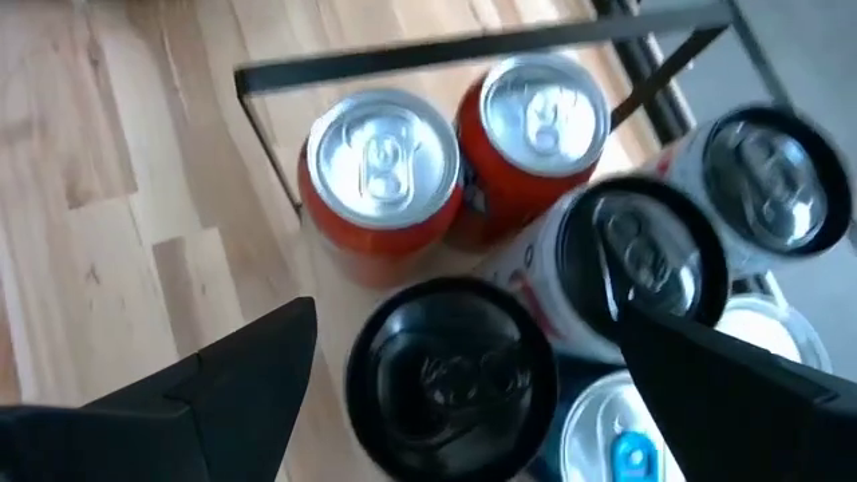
**how far left-right is the red canned beverage near (754,165) relative to the hand**
right by 9.3 centimetres

**Before grasping the can near (379,162), what lateral and vertical alignment move is needed?**
left by 3.1 centimetres, up by 2.7 centimetres

**how far is the can near (379,162) in front of gripper along the direction its pointing**
approx. 6.0 centimetres

**how far is the red canned beverage near (754,165) in front of gripper along the direction its pointing**
approx. 4.5 centimetres

**Where is the red canned beverage near (754,165) vertically relative to where my hand is pointing, in the wrist camera image?**
up by 2.9 centimetres

